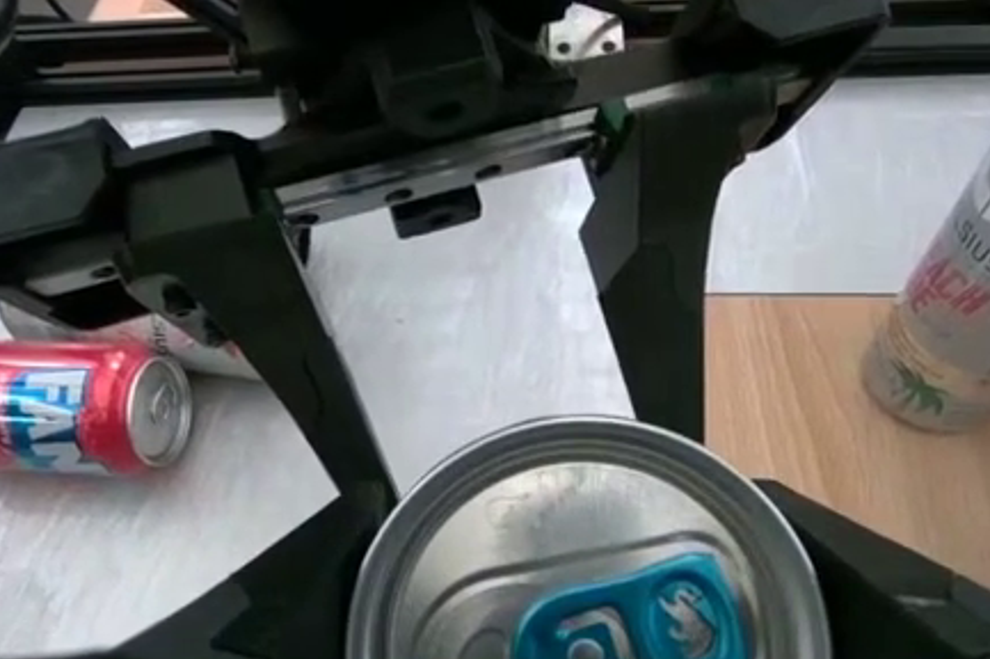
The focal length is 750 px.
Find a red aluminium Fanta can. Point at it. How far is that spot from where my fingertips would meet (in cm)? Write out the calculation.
Where the fingertips would meet: at (569, 536), depth ≈ 10.9 cm
Red aluminium Fanta can: at (10, 406), depth ≈ 34.4 cm
Forward = object depth - fingertip depth = 34.4 - 10.9 = 23.5 cm
Right of the fingertips ≈ -23.8 cm
Down from the fingertips ≈ -2.0 cm
Distance = √(forward² + right² + down²) = √(23.5² + (-23.8)² + (-2.0)²) = 33.5 cm
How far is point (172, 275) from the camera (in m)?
0.134
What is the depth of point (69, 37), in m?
0.541
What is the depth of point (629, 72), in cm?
15.2
